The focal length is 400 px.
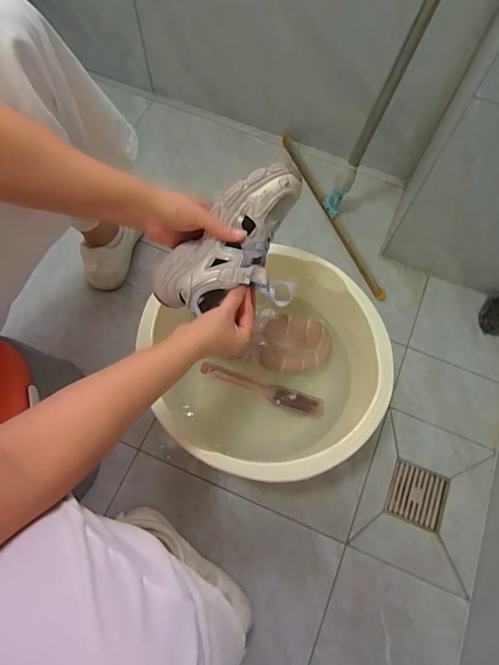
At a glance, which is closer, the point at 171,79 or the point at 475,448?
the point at 475,448

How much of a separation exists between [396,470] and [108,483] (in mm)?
526

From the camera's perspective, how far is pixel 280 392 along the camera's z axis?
0.714 metres

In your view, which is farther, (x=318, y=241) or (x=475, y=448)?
(x=318, y=241)

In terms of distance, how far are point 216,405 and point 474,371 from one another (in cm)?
52.3

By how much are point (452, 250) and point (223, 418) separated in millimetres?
575

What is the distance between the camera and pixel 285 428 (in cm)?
70.8

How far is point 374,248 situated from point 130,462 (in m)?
0.682

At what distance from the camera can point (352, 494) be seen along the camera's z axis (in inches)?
27.12

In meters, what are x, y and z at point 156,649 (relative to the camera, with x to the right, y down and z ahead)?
(-0.055, 0.188, 0.224)

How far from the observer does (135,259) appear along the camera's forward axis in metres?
0.906

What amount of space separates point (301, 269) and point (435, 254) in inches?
13.30

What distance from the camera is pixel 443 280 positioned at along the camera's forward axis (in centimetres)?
87.7

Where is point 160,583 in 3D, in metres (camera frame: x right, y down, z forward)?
(-0.063, 0.180, 0.274)

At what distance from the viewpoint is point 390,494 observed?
701mm

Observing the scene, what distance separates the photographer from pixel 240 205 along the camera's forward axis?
19.48 inches

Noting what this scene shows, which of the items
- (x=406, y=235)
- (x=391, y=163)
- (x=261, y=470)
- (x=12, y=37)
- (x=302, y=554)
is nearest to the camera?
(x=12, y=37)

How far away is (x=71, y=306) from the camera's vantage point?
0.843m

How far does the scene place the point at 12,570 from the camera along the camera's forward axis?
0.260m

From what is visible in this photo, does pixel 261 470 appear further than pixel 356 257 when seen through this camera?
No

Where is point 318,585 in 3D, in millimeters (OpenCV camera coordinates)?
(115, 423, 632)

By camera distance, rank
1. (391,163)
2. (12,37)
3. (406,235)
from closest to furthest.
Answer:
(12,37) → (406,235) → (391,163)

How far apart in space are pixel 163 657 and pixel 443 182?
76.7 centimetres
